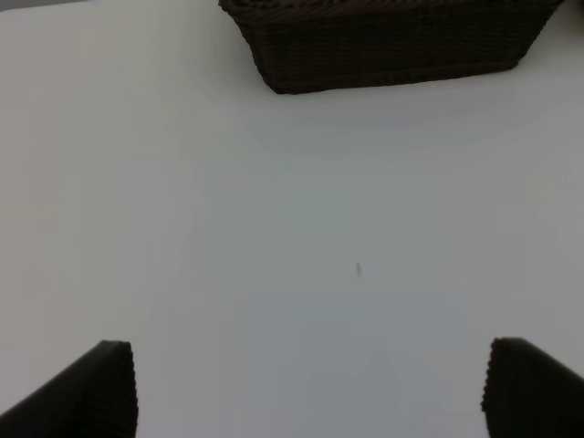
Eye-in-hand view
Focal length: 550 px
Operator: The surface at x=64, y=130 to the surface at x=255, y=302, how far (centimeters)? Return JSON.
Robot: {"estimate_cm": 23.8}
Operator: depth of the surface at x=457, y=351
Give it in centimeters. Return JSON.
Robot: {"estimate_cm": 35.8}
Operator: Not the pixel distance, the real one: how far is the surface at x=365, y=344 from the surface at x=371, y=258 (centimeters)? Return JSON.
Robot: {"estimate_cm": 6.6}
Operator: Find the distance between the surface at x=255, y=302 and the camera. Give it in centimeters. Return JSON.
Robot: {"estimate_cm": 38.2}
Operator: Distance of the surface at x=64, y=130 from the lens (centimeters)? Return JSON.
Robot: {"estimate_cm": 47.8}
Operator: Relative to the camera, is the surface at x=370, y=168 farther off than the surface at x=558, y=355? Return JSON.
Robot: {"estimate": true}
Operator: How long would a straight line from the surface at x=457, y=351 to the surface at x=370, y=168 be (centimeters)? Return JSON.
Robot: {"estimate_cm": 16.2}
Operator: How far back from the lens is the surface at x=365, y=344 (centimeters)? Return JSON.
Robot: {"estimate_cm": 36.3}
